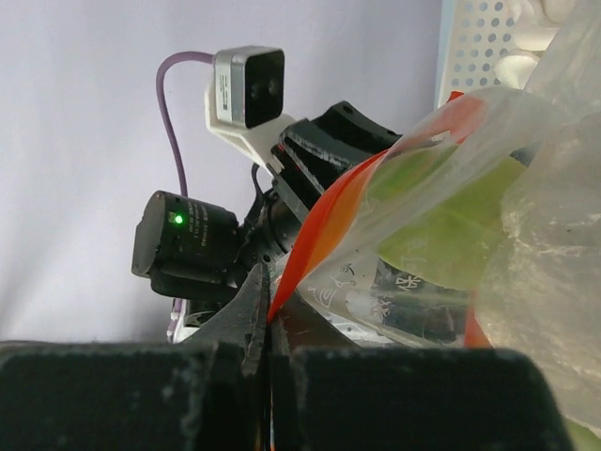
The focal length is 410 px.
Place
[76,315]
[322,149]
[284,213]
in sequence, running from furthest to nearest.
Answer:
[76,315], [284,213], [322,149]

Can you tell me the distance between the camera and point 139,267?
0.256m

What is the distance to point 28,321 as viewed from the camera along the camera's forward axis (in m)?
0.801

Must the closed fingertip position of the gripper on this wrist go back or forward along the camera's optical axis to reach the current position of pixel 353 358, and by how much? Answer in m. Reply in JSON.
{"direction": "back", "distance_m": 0.114}

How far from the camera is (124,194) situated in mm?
732

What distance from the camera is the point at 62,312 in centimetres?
80.1

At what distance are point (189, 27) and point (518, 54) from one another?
20.04 inches

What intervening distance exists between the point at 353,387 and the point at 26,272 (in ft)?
3.033

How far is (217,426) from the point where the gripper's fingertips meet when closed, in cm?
11.4

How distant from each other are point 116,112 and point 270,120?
541 millimetres

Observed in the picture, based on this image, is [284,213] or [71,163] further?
[71,163]

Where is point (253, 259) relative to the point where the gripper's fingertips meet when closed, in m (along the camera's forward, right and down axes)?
(0.130, -0.022, 0.006)

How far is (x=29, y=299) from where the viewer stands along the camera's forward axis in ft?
2.581

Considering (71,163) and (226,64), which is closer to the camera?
(226,64)

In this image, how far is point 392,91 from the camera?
71.0cm

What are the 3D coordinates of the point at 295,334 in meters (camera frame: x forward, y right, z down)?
(0.084, -0.001, 0.023)

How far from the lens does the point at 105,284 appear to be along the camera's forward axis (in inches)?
30.99

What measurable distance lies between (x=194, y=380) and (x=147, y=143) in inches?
29.18

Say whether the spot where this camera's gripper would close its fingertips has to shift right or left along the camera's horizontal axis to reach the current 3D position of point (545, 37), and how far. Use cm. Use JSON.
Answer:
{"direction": "right", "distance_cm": 20.4}

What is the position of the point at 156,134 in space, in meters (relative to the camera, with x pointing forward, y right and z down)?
(0.702, -0.257, -0.161)

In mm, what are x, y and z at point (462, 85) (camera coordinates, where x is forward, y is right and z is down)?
(464, 180, -156)

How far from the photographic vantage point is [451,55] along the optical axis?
449 millimetres

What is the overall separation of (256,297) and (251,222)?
0.596ft

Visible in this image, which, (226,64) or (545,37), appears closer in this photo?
(226,64)

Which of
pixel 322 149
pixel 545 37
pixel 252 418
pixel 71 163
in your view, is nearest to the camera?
pixel 252 418

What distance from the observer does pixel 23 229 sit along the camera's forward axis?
0.741 metres

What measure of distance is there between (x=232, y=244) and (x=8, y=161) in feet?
2.170
